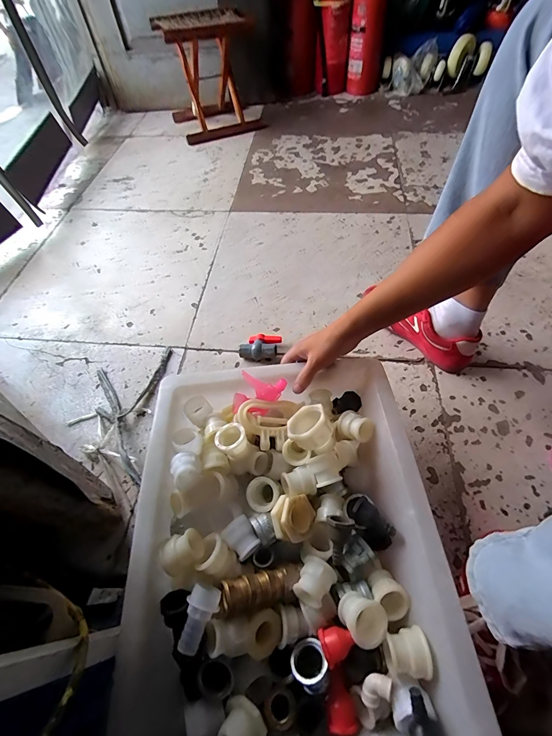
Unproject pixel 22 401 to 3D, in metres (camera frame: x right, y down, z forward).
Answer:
(-0.495, 0.065, 0.646)

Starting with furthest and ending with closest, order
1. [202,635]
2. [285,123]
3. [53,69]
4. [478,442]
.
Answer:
[285,123], [53,69], [478,442], [202,635]

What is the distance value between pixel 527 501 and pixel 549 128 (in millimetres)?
495

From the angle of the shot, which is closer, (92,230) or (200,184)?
(92,230)

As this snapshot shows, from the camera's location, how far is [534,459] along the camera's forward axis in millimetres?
542

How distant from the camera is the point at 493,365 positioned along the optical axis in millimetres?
638

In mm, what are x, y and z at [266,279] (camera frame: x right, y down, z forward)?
(-23, -213, 797)

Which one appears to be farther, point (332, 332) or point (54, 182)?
point (54, 182)

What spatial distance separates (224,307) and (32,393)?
423 millimetres

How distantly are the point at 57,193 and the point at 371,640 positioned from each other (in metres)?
1.40

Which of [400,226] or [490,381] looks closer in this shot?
[490,381]

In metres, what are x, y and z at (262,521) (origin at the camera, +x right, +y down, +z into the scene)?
(-0.017, 0.195, 0.421)

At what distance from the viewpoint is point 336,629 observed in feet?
1.21

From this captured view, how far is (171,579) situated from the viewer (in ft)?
1.27

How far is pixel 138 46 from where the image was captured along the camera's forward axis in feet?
3.82

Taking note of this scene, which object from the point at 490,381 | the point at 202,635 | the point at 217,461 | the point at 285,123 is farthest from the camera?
the point at 285,123

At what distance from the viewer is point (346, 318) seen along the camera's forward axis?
1.505 feet

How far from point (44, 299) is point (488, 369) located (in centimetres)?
100.0

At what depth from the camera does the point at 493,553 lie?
31.9cm

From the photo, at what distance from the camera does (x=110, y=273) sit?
841 millimetres

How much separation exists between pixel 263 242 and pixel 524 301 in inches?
24.80

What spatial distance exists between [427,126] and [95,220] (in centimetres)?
120.5

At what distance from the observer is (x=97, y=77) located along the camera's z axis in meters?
1.26
